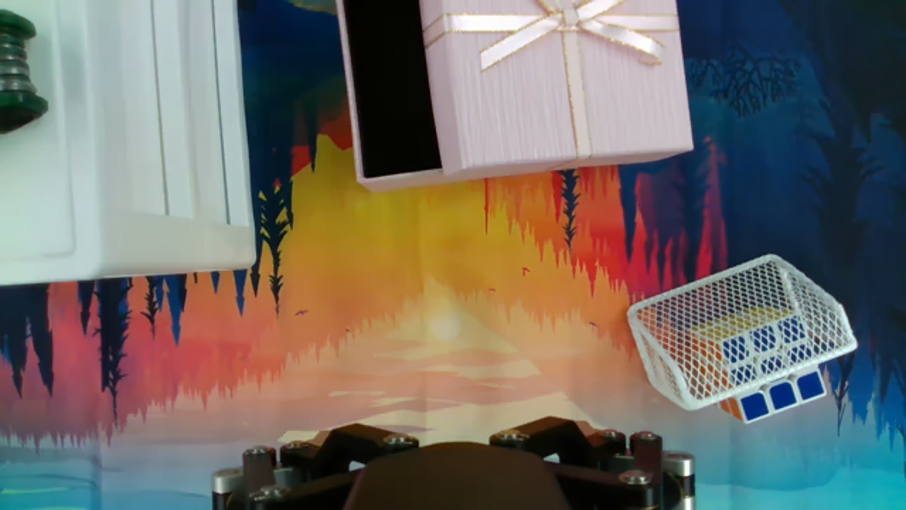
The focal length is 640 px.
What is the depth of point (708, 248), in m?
0.45
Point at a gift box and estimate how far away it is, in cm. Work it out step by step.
Pixel: (540, 89)
Edges: (350, 95), (681, 62)
Size in pixels = sqrt((681 - 350)^2 + (95 - 62)^2) = 333 px
Real size ≈ 19.8 cm
Depth = focal length * real size / size in pixels = 640 * 19.8 / 333 = 38.1 cm
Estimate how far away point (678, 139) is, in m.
0.39
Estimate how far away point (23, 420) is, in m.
0.44
